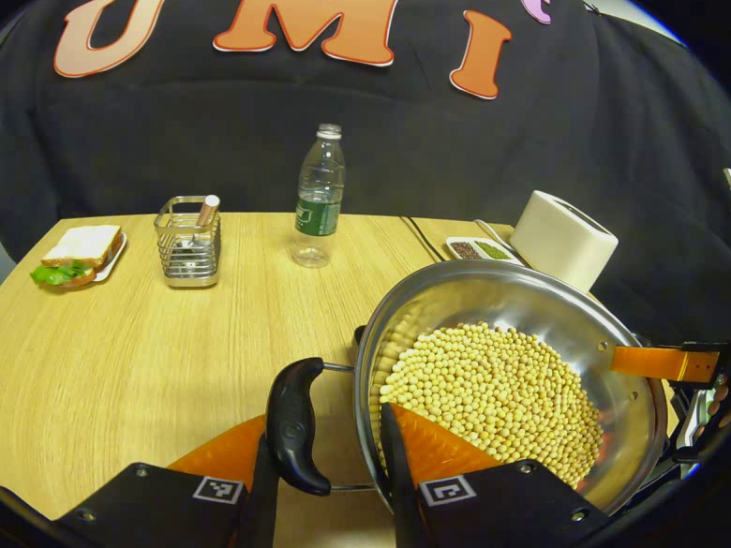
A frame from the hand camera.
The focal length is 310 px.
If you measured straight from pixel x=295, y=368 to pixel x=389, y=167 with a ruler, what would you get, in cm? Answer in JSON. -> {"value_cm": 65.4}
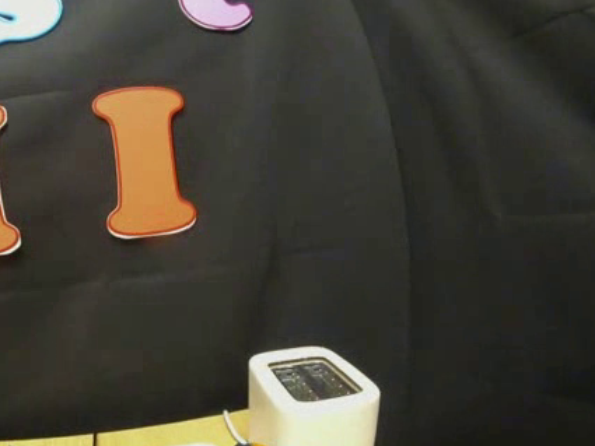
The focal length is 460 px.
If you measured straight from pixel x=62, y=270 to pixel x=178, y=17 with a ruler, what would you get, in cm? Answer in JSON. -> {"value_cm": 59.4}
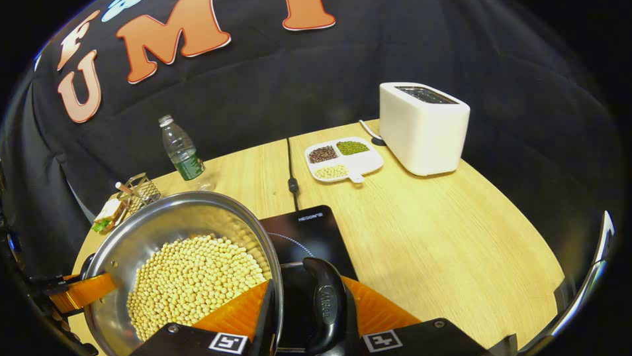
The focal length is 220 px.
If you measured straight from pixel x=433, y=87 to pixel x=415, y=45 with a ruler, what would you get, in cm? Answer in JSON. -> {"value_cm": 19.2}
